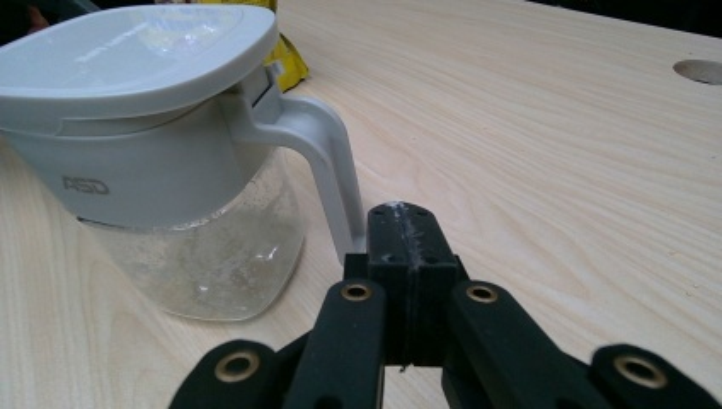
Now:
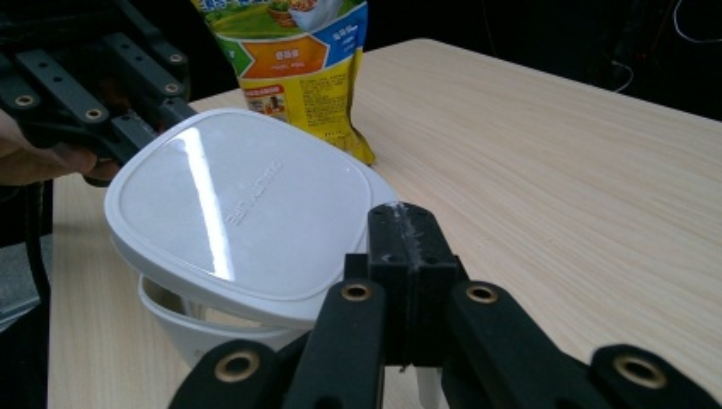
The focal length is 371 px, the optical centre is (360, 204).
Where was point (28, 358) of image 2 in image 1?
out of view
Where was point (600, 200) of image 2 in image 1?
[532, 92]
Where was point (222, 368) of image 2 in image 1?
on the gripper
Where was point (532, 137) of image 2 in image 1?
[468, 45]
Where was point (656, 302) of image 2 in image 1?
[580, 169]
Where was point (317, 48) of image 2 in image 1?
out of view
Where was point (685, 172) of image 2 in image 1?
[610, 65]
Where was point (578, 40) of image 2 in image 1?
out of view
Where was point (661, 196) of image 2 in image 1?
[588, 85]
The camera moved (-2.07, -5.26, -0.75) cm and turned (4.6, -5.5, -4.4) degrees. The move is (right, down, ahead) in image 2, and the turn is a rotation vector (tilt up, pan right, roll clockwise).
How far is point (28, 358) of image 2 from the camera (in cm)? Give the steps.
Match in image 1: out of view, so can't triangulate
Estimated depth: about 31.1 cm
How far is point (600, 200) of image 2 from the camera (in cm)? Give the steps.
Match in image 1: (532, 92)
Lens distortion: small
With the camera's turn undone = (532, 92) rotated by (-4.6, 5.5, 4.4) degrees = (581, 134)
Disparity in y = 134 - 200 = -66 px
Pixels from centre = 134 - 204 = -70 px
Depth = (focal length * move down - pixels from centre * move ahead) / disparity = (371 * (-5.26) - (-70) * (-0.75)) / (-66) = (-1951.46 - 52.5) / (-66) = -2003.96 / (-66) = 30.4 cm
